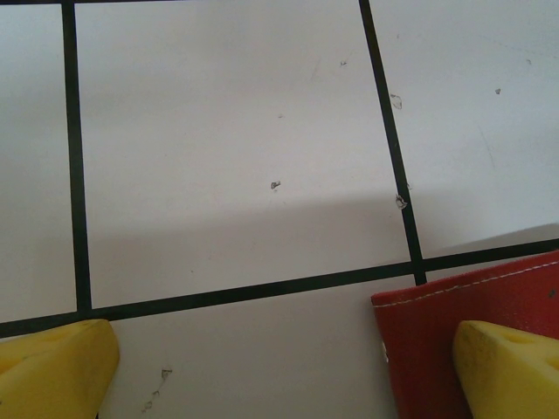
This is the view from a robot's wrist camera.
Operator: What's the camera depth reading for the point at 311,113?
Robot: 0.113m
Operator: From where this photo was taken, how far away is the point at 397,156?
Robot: 0.115m
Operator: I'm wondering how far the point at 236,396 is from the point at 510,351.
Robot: 0.069m
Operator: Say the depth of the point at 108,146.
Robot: 0.103m
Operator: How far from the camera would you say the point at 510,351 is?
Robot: 0.072m
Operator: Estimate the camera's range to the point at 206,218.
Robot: 0.103m
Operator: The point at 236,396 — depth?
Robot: 0.096m
